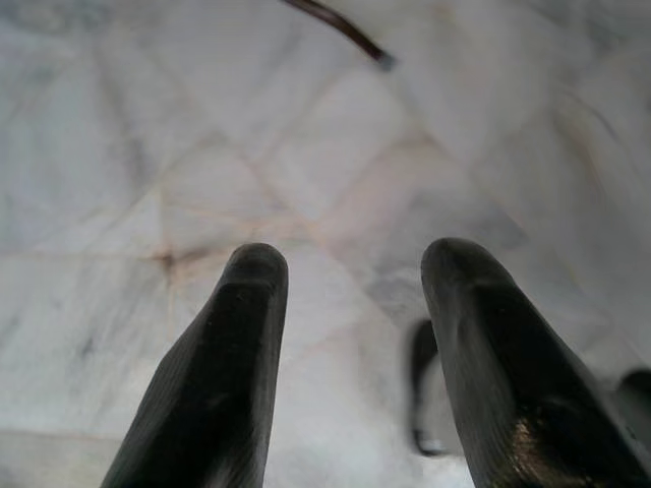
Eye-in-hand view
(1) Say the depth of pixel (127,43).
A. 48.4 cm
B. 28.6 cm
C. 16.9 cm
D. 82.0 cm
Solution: D
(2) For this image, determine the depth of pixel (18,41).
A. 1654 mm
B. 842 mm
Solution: B
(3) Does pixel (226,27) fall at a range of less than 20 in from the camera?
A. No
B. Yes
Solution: A
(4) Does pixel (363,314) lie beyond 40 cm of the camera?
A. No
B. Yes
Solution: B
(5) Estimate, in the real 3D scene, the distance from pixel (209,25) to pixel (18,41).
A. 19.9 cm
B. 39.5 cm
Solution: B
